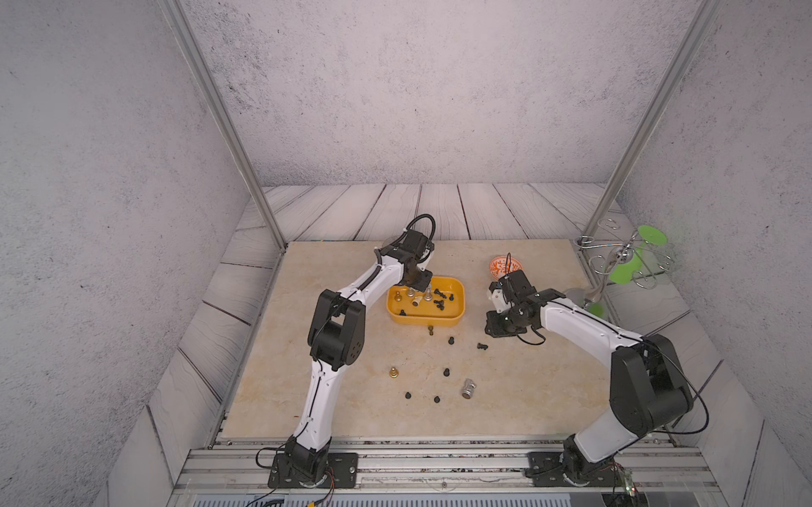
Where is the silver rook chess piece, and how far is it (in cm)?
(469, 386), 86.9 cm
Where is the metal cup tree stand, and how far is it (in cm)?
(630, 259), 82.1 cm
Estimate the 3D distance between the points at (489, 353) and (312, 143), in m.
0.82
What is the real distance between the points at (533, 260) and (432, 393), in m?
0.62
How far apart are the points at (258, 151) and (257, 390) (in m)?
0.70
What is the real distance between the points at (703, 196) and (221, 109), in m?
1.24
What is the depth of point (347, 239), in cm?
126.6
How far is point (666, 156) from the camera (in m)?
0.86
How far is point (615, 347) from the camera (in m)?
0.49
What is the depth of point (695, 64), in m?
0.77
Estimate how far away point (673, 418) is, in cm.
46.3
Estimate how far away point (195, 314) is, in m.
0.79
